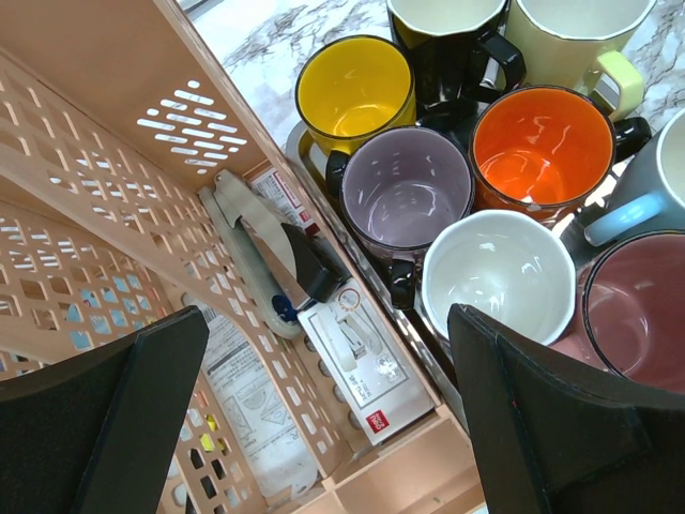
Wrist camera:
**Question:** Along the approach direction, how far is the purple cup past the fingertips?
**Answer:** 193 mm.

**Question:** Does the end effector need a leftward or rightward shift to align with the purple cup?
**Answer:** Right.

